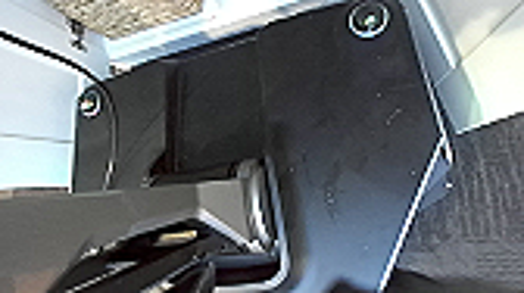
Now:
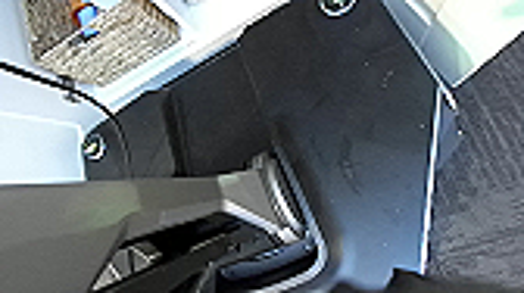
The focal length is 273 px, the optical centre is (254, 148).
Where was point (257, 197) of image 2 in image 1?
[233, 208]
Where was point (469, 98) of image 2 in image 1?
[470, 146]
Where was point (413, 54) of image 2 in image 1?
[425, 98]
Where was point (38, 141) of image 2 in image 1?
[36, 83]
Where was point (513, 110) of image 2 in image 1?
[506, 169]
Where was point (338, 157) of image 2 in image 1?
[324, 180]
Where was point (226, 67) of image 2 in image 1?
[239, 56]
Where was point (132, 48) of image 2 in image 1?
[151, 8]
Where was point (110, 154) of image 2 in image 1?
[103, 116]
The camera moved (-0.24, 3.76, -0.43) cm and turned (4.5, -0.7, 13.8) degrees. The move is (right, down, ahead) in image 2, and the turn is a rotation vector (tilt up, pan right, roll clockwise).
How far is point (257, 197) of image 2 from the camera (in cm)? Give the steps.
Match in image 1: (233, 208)
Lens distortion: small
With the camera's turn undone = (233, 208) rotated by (-4.5, 0.7, -13.8) degrees = (254, 234)
Disparity in y = 234 − 197 = 37 px
Pixels from centre = 234 − 148 = 86 px
Depth = (focal length × move down − pixels from centre × move ahead) / disparity = (273 × 3.76 − 86 × (-0.43)) / 37 = (1026.48 − (-36.98)) / 37 = 1063.46 / 37 = 28.7 cm
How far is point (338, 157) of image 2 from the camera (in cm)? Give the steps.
Match in image 1: (324, 180)
Lens distortion: small
With the camera's turn undone = (324, 180) rotated by (-4.5, 0.7, -13.8) degrees = (337, 184)
Disparity in y = 184 − 157 = 27 px
Pixels from centre = 184 − 148 = 36 px
Depth = (focal length × move down − pixels from centre × move ahead) / disparity = (273 × 3.76 − 36 × (-0.43)) / 27 = (1026.48 − (-15.48)) / 27 = 1041.96 / 27 = 38.6 cm
